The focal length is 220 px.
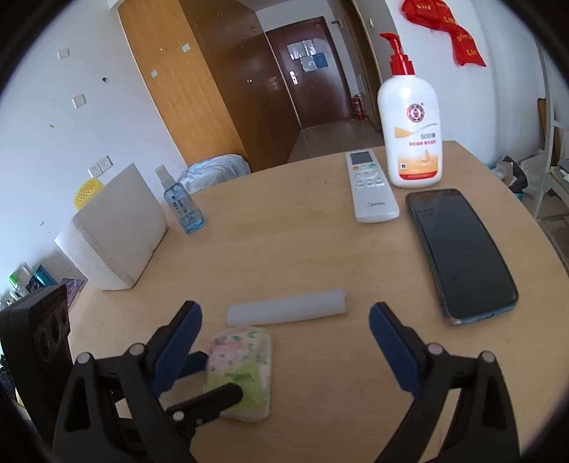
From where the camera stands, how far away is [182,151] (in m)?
1.62

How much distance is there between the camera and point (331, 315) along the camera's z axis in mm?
167

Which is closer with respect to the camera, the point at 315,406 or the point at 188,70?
the point at 315,406

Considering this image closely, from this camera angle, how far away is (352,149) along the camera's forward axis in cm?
225.0

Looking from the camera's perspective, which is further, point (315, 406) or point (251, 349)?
point (251, 349)

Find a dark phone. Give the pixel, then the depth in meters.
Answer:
[459, 249], 0.146 meters

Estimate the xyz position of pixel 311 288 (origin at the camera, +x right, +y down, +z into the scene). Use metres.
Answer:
(0.024, 0.041, 0.195)

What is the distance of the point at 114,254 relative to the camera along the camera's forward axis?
274mm

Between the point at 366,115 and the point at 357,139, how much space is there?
91.0 cm

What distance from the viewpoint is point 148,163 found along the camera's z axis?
51.60 inches

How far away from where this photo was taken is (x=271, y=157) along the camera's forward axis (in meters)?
2.06

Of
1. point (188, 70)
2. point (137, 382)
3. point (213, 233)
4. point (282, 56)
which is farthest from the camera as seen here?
point (282, 56)

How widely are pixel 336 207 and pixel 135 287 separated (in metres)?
0.34

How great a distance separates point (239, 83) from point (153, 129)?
0.84 metres

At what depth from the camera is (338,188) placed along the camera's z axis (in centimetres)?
30.1

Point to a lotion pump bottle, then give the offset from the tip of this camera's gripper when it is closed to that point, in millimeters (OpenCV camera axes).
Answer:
[409,135], offset (140, -158, 67)

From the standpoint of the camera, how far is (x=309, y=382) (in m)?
0.13

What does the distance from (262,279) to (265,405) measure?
0.13 meters

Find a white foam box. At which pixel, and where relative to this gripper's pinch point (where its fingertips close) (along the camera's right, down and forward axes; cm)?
[113, 228], offset (-28.3, -6.0, 14.7)

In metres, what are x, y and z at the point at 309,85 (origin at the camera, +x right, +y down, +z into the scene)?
(0.411, -2.683, 3.017)

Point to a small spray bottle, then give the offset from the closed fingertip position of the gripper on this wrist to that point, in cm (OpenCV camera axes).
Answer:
(183, 204), offset (-17.0, -9.9, 20.1)

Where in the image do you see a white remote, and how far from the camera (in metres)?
(371, 191), 0.238 metres
